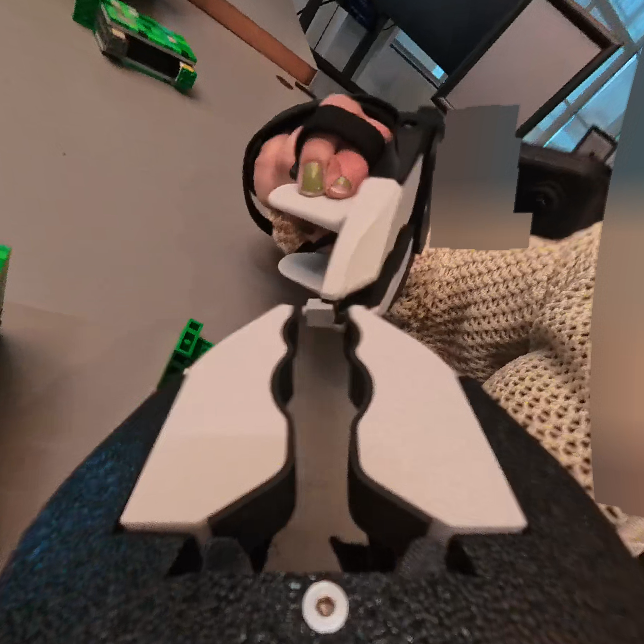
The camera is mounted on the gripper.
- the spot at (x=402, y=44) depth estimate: 143 in
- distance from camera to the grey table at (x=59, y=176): 9 in
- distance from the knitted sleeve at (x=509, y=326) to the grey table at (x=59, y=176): 14 in
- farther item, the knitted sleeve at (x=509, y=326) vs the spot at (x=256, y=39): the spot at (x=256, y=39)
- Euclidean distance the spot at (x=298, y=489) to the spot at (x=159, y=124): 13 in
